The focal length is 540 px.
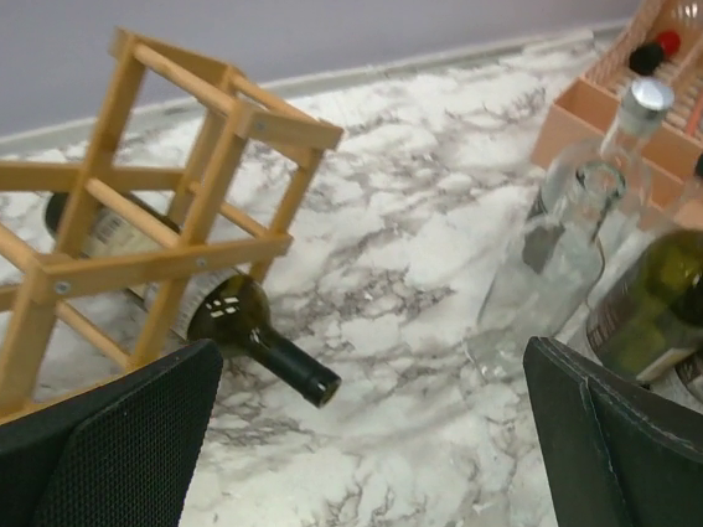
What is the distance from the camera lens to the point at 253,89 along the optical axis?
1.559 ft

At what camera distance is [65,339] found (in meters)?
0.527

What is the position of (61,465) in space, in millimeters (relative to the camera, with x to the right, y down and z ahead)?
(-42, 29, 80)

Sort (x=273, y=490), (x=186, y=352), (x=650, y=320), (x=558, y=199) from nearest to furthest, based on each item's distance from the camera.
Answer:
(x=186, y=352), (x=558, y=199), (x=650, y=320), (x=273, y=490)

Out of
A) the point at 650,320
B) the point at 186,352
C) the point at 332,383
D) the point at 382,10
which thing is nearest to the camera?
the point at 186,352

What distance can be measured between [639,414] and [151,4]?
65.1 centimetres

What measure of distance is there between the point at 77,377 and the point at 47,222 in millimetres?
142

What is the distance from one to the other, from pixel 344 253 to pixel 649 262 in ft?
1.011

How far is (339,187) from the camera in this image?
624mm

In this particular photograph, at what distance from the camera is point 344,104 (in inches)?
27.52

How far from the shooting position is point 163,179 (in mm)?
486

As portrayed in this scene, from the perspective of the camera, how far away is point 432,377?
0.502m

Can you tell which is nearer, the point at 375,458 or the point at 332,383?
the point at 332,383

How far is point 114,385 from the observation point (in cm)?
10.9

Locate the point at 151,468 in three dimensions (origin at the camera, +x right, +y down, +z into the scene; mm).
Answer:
(-39, 41, 109)

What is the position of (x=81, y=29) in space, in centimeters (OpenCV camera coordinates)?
(-28.5, -24.8, 60.0)

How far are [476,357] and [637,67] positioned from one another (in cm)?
50.4

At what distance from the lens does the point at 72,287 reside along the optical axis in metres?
0.299

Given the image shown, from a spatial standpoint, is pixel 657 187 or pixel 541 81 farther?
pixel 541 81

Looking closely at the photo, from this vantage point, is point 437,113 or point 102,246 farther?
point 437,113

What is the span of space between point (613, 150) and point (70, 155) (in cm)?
58.5

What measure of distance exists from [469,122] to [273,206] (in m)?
0.275

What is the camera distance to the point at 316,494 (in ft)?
1.472
